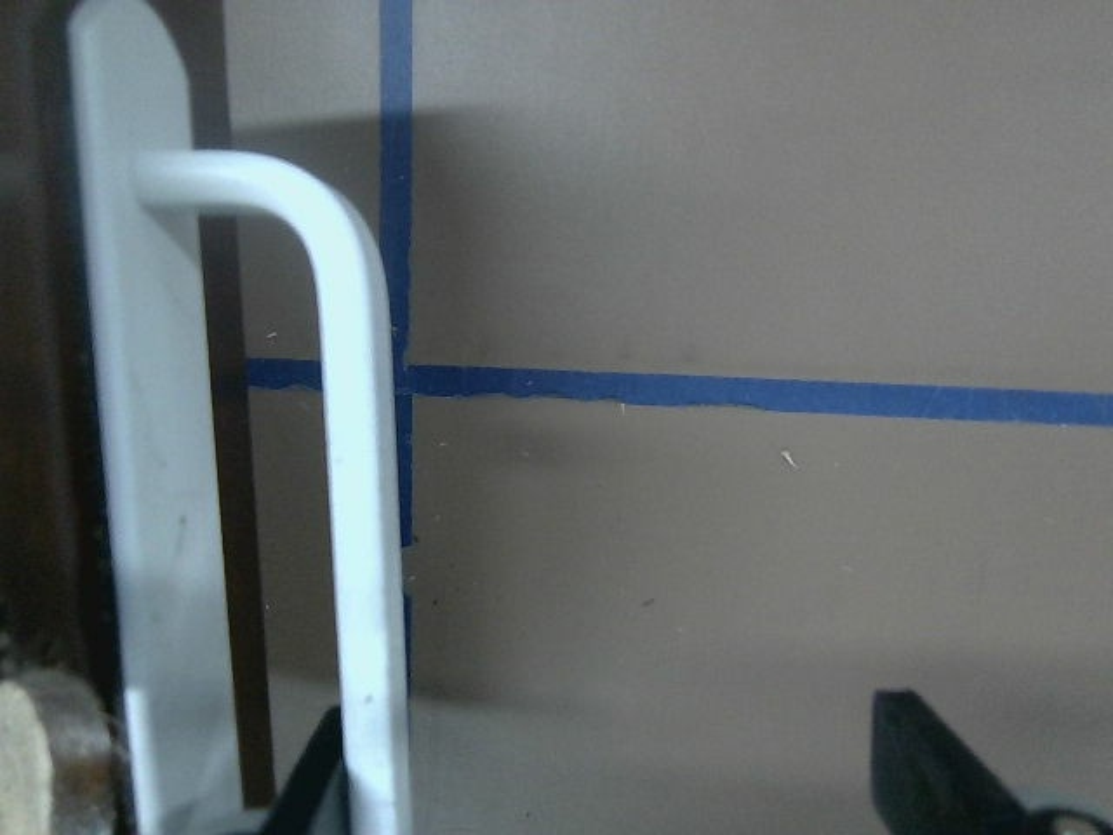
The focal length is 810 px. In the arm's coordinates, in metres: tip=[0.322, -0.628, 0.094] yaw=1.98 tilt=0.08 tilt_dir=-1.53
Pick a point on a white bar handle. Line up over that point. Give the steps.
White bar handle: at (195, 181)
Where the gripper would land: (623, 581)
Error right in the picture ≈ -0.057 m
Error up in the picture ≈ 0.097 m
Picture right, in the arm's axes = (cos(yaw), sin(yaw)) = (cos(1.98), sin(1.98)) = (-0.398, 0.917)
Picture up, in the arm's axes = (-sin(yaw), cos(yaw)) = (-0.917, -0.398)
Move = error right · picture right + error up · picture up = -0.057 · (-0.398, 0.917) + 0.097 · (-0.917, -0.398) = (-0.066, -0.091) m
New position = tip + move = (0.322, -0.628) + (-0.066, -0.091) = (0.256, -0.719) m
Length of the move = √((-0.066)² + (-0.091)²) = 0.112 m
Lined up already (within 0.02 m)? 0.112 ≥ 0.02, so no
